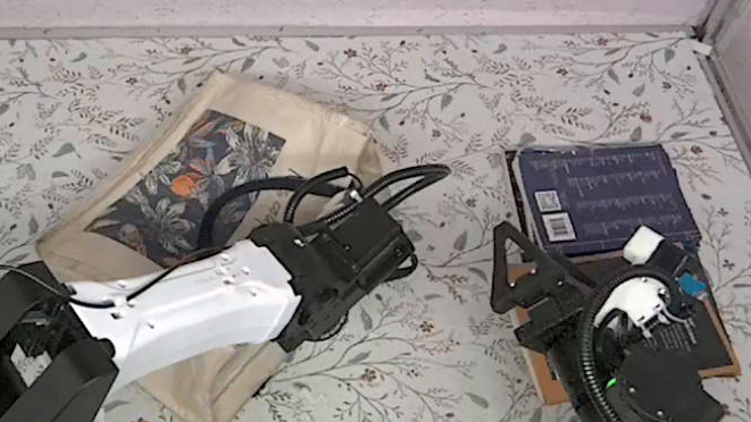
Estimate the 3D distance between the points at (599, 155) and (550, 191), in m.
0.082
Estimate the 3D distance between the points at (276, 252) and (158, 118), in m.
0.525
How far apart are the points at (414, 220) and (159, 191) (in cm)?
31.3
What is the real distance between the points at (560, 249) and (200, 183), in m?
0.415
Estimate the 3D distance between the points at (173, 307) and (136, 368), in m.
0.043
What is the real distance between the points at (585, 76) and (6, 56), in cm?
82.3
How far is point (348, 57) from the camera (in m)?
1.213
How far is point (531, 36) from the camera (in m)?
1.245
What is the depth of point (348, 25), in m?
1.277
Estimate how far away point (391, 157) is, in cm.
109.8
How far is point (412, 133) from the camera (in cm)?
113.0
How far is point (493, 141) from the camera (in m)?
1.116
